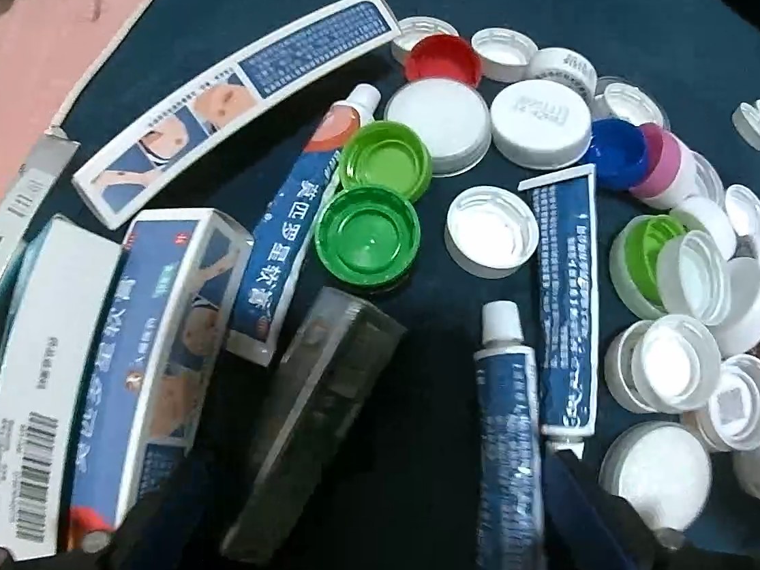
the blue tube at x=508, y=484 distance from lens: 10.9 cm
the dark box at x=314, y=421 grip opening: 2.4 cm
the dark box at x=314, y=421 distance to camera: 10.5 cm
